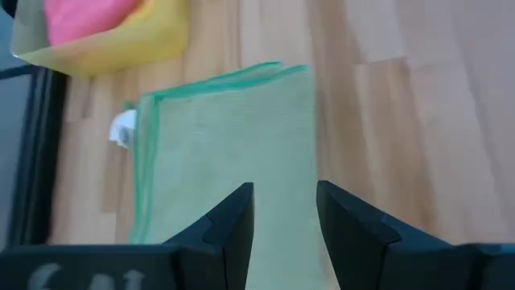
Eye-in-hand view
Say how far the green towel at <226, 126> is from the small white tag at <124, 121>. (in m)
~0.126 m
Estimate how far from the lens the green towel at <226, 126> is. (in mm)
It's roughly 266 mm from the lens.
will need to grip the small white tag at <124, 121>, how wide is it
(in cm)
Probably around 2.7 cm.
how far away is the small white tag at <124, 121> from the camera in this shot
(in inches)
About 11.7 in from the camera.
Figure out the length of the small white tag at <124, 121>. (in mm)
Approximately 39 mm.
